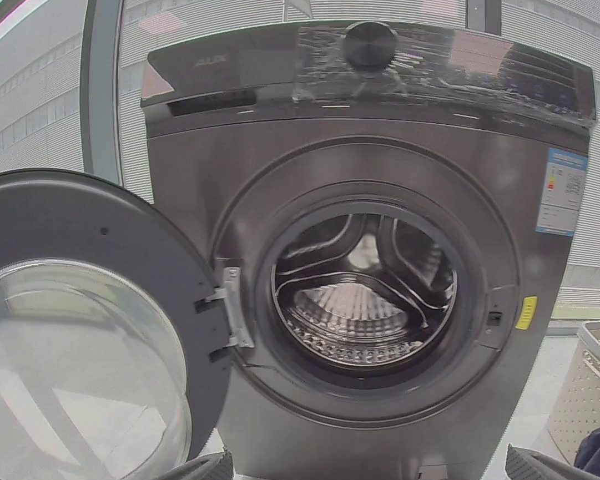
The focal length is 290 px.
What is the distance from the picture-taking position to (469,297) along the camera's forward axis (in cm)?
34.3

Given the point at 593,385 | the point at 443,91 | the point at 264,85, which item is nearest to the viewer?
the point at 443,91

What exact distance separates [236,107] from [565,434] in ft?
3.284

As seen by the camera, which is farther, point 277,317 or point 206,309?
point 277,317

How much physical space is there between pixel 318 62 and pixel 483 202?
0.833 feet

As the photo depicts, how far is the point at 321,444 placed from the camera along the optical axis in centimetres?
45.9

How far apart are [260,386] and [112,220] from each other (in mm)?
343

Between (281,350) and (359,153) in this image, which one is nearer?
(359,153)

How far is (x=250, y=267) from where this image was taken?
15.95 inches

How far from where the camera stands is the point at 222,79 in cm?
33.5

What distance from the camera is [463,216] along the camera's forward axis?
326 mm

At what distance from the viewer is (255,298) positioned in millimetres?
413

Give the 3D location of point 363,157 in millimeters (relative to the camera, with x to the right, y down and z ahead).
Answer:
(71, -100, 338)

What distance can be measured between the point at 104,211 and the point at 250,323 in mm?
249

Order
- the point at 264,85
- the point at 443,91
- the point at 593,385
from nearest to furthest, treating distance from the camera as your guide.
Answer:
1. the point at 443,91
2. the point at 264,85
3. the point at 593,385

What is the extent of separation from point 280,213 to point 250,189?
4.9 centimetres

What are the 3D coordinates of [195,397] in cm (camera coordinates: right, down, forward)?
(-15.6, 20.9, 35.9)

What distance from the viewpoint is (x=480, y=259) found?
0.334m

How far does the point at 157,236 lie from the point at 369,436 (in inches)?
18.48

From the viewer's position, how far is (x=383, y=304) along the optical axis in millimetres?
685

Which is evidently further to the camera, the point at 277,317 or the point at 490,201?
the point at 277,317

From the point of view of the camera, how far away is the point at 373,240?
2.108ft

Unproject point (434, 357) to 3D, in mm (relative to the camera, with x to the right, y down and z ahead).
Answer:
(210, 181, 391)
